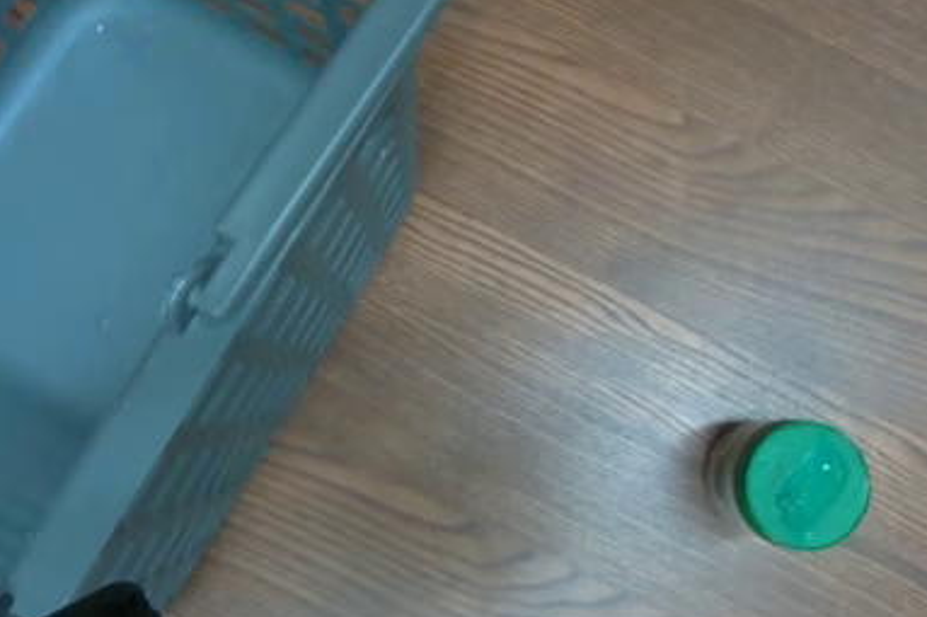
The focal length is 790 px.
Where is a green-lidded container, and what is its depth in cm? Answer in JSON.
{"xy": [785, 465], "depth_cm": 39.4}
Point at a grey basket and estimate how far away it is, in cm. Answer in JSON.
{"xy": [112, 107], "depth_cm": 46.7}
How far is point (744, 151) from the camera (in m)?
0.499
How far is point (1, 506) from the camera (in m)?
0.437
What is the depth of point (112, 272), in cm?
45.7
